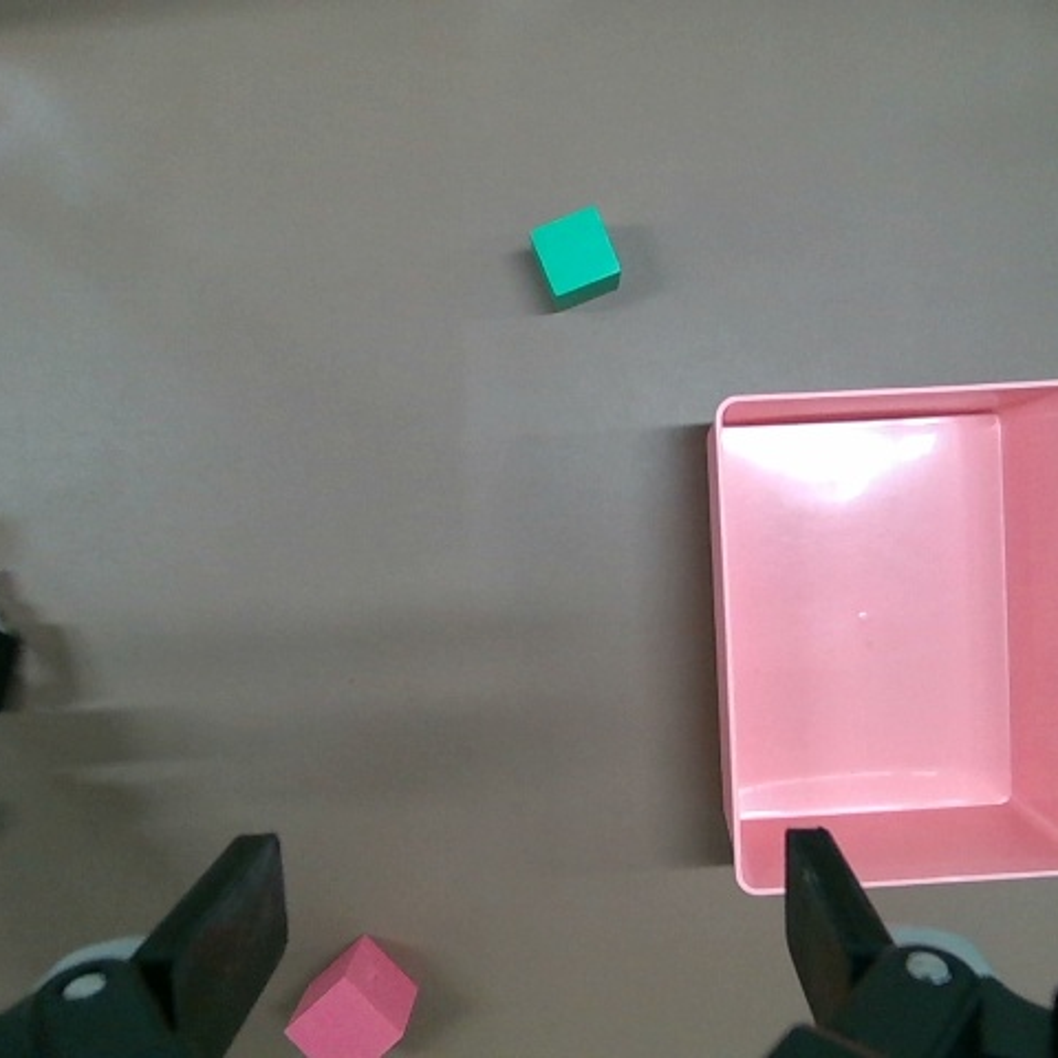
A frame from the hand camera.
### how far apart the pink bin @ (907, 530) and the green cube @ (574, 247)
No need to be exact. Reply in plain English.
Close to 321 mm.

### Verify: width of the green cube > 100 mm?
nope

### distance from camera to the green cube? No need to be exact. Reply in plain English.
The depth is 585 mm.

